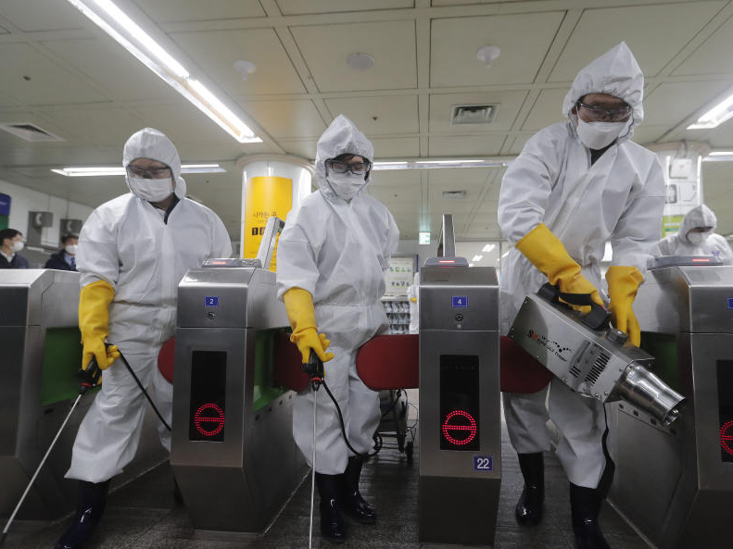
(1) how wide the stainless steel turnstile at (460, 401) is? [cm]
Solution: 24.2 cm, roughly.
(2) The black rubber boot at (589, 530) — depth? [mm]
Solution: About 1638 mm from the camera.
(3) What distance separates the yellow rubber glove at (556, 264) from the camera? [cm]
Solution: I'd estimate 155.9 cm.
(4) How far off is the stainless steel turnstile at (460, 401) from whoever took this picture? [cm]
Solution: 157.2 cm from the camera.
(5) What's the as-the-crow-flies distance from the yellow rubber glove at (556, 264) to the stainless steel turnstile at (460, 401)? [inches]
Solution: Roughly 20.5 in.
